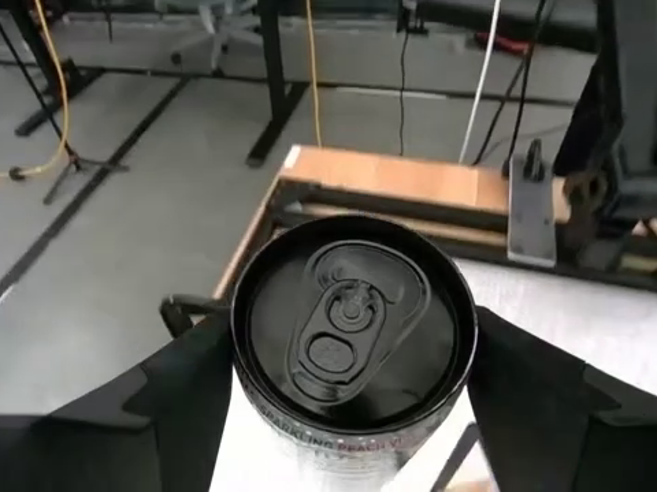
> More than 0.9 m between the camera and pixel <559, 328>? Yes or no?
No.
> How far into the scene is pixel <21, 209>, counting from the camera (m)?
Pixel <21, 209> sits about 1.84 m away.
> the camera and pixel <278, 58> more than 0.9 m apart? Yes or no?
Yes.
